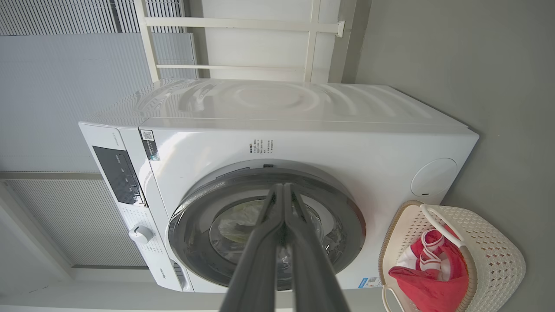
Between the surface at (40, 139) and the surface at (64, 22), the greater distance from the camera belongs to the surface at (40, 139).
In camera coordinates, the surface at (494, 268) has a depth of 31 cm.
The picture puts the surface at (175, 63) at a depth of 103 cm.
The distance from the camera to the surface at (380, 183) is 44 cm.
The surface at (335, 258) and the surface at (175, 63) are 108 cm apart.
